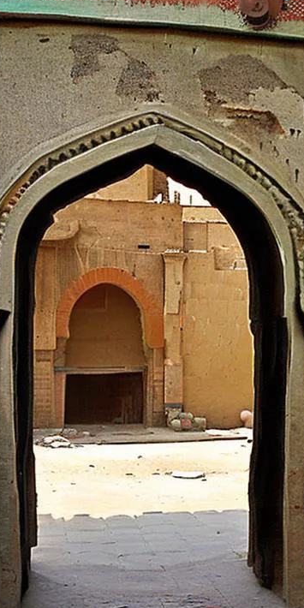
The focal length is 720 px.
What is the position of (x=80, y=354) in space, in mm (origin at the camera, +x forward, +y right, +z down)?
(16378, -1632, 1156)

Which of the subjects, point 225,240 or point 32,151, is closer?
point 32,151

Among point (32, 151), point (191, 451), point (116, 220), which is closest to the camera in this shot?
point (32, 151)

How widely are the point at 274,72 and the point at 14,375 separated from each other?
7.38 feet

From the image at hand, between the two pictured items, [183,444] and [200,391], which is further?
[200,391]

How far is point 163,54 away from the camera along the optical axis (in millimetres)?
4045

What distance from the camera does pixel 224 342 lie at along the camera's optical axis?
51.9 feet

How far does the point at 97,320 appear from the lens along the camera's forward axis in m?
16.7

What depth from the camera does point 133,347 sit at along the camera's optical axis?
53.9 ft

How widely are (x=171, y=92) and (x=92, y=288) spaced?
13144 millimetres

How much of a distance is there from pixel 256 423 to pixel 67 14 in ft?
9.12

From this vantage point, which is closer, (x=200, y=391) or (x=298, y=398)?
(x=298, y=398)

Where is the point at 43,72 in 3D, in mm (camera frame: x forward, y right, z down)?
(3951, -592, -1260)

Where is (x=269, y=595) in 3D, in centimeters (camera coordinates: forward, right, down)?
(438, 71, 177)

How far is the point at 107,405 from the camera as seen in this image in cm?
1815

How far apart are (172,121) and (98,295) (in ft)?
42.8

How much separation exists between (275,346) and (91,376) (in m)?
14.0

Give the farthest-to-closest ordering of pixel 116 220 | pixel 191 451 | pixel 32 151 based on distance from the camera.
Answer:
pixel 116 220 → pixel 191 451 → pixel 32 151

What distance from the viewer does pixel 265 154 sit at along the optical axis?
161 inches

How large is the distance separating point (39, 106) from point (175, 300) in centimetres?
1165

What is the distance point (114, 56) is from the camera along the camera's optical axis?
13.1 feet

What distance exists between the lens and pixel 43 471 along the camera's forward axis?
992cm

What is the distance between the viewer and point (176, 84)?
13.3ft
